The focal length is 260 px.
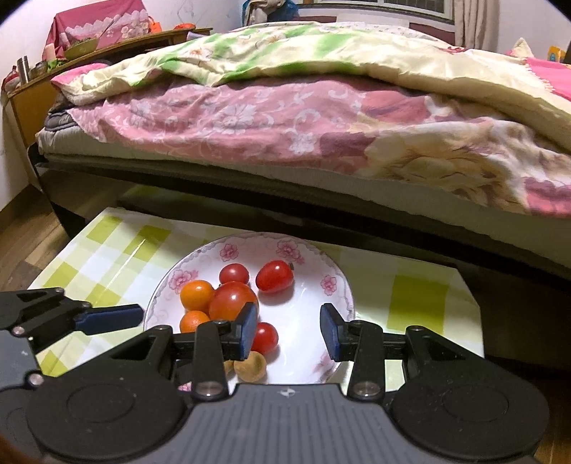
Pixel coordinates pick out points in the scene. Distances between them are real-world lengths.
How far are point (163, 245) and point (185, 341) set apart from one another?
0.266 meters

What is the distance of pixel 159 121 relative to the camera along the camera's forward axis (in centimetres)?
26.9

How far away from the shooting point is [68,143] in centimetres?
40.4

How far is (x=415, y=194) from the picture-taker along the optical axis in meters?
0.201

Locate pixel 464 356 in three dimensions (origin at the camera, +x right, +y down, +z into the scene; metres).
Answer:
(0.054, 0.037, 0.061)

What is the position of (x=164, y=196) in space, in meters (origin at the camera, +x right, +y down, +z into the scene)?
(-0.168, -0.050, 0.343)

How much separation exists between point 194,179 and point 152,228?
0.097 m

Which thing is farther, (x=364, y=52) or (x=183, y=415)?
(x=364, y=52)

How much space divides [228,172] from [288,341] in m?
0.190

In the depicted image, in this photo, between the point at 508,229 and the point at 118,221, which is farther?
the point at 118,221

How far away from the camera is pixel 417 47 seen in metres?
0.249

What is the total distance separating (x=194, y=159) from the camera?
258mm

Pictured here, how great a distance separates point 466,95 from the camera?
6.91 inches

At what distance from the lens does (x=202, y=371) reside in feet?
0.196

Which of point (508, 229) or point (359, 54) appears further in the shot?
point (359, 54)

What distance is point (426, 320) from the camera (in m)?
0.210

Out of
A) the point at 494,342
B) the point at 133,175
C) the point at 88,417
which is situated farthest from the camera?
the point at 133,175

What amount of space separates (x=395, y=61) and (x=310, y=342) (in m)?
0.270

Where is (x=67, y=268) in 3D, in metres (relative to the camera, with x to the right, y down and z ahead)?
(-0.327, 0.049, 0.298)

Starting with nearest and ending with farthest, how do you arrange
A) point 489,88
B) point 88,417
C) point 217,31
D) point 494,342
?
point 88,417, point 489,88, point 494,342, point 217,31

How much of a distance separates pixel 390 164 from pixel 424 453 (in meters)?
0.189

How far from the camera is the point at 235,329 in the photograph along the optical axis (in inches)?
3.89

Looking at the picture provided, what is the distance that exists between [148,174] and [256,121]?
21.3 centimetres
